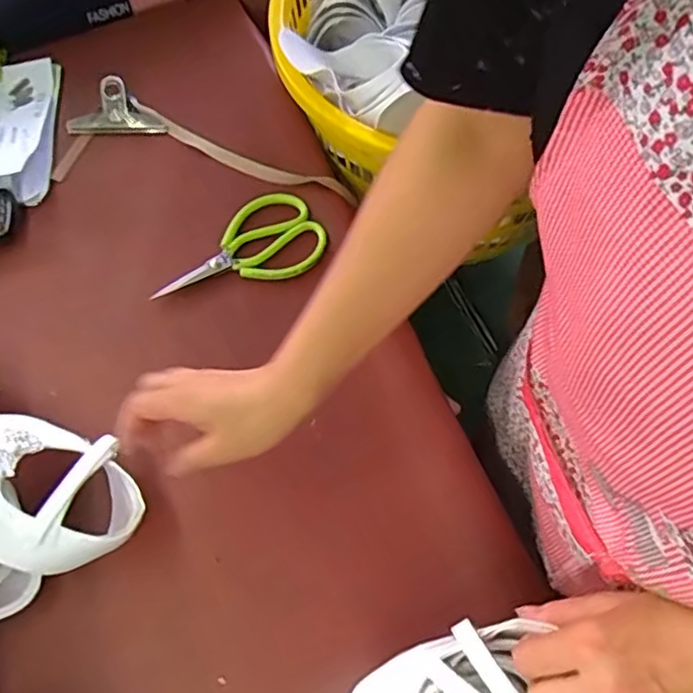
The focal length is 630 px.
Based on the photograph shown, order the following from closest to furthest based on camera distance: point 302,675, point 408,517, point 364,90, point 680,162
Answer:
point 680,162
point 302,675
point 408,517
point 364,90

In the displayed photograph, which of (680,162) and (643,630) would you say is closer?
(680,162)

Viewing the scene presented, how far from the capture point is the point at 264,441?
466 mm

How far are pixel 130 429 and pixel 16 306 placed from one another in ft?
0.844

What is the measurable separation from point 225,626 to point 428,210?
15.14 inches

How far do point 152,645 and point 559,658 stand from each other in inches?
12.97

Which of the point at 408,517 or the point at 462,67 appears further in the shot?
the point at 408,517

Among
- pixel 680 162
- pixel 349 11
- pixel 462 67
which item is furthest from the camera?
pixel 349 11

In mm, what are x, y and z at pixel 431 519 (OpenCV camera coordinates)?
(78, 159, 594)

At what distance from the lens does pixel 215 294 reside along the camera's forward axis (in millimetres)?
661

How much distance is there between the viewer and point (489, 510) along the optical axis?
1.970ft

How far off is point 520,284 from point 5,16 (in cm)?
83.8

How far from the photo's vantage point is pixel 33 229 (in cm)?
68.2

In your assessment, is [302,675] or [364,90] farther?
[364,90]

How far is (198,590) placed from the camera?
0.547m

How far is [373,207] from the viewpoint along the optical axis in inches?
16.60

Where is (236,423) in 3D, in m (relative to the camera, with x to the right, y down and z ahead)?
(-0.080, 0.056, 0.460)

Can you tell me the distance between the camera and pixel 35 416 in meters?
0.577

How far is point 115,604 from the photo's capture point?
0.531m

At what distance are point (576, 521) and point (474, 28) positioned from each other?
30.0cm

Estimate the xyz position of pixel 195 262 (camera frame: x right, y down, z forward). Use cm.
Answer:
(-16.6, -9.2, 68.4)

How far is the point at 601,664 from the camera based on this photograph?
35.7 cm

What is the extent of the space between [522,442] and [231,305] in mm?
323
